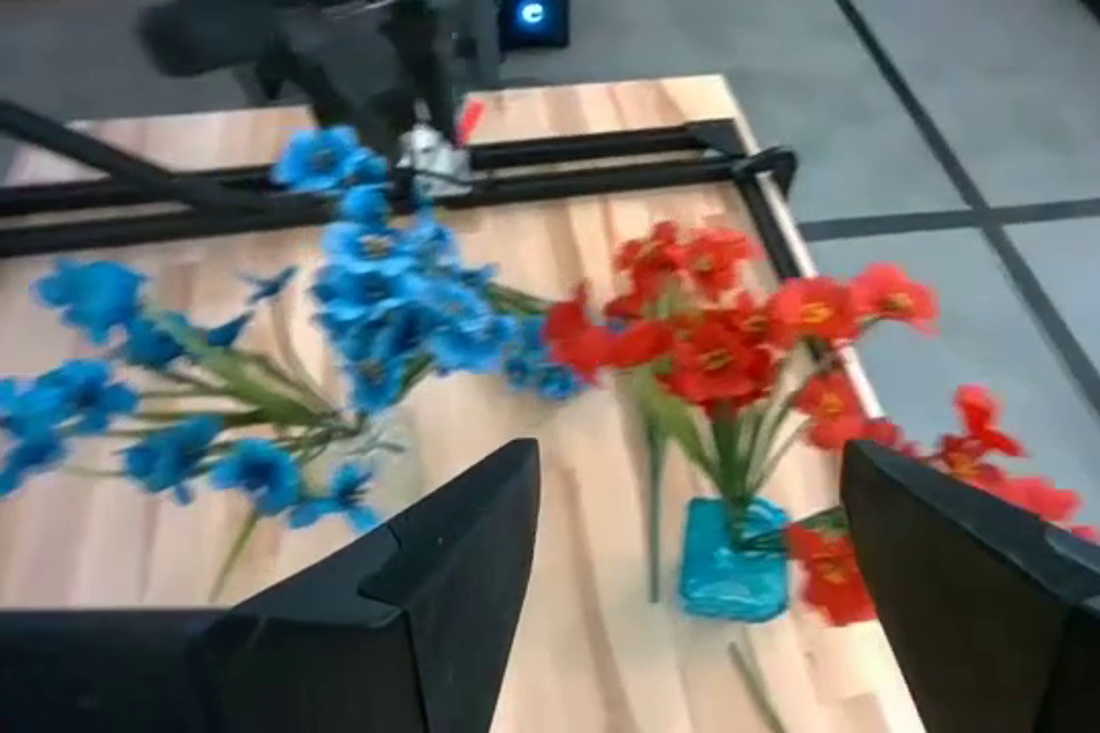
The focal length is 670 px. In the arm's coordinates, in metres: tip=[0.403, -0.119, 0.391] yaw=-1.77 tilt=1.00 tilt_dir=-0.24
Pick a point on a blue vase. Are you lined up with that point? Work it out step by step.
Blue vase: pixel (732, 565)
Where the gripper would land if lowered straight down: below the image
Error right in the image ≈ 0.061 m
Error up in the image ≈ 0.090 m
Image right, in the arm's axes = (cos(yaw), sin(yaw)) = (cos(-1.77), sin(-1.77)) = (-0.198, -0.980)
Image up, in the arm's axes = (-sin(yaw), cos(yaw)) = (0.980, -0.198)
Move = error right * image right + error up * image up = 0.061 * (-0.198, -0.980) + 0.090 * (0.980, -0.198) = (0.076, -0.078) m
Target = tip + move = (0.403, -0.119) + (0.076, -0.078) = (0.479, -0.197) m
Distance to move = sqrt(0.076^2 + (-0.078)^2) = 0.109 m
Lined up (within 0.02 m)? 0.109 >= 0.02, so no
